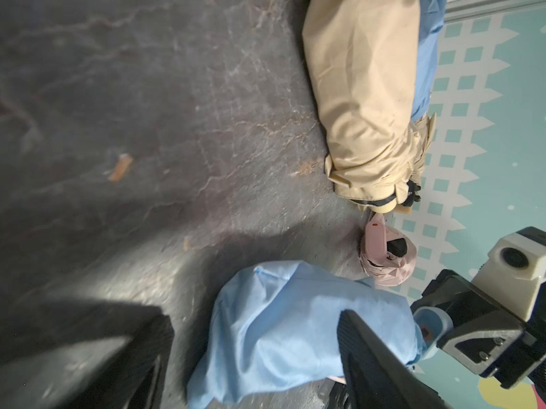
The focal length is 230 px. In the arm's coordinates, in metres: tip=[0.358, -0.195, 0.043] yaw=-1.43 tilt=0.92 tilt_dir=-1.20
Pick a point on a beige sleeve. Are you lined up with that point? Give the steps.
Beige sleeve: at (361, 36)
Where the gripper would land if lowered vertically: (220, 307)
Offset right in the image ≈ 0.067 m
Offset up in the image ≈ 0.114 m
Image right, in the arm's axes = (cos(yaw), sin(yaw)) = (cos(-1.43), sin(-1.43)) = (0.140, -0.990)
Image up, in the arm's axes = (-sin(yaw), cos(yaw)) = (0.990, 0.140)
Move = offset right × image right + offset up × image up = 0.067 × (0.140, -0.990) + 0.114 × (0.990, 0.140) = (0.122, -0.050) m
Goal = tip + move = (0.358, -0.195) + (0.122, -0.050) = (0.480, -0.245) m
Length of the move = √(0.122² + (-0.050)²) = 0.132 m
Lined up (within 0.02 m)? 0.132 ≥ 0.02, so no
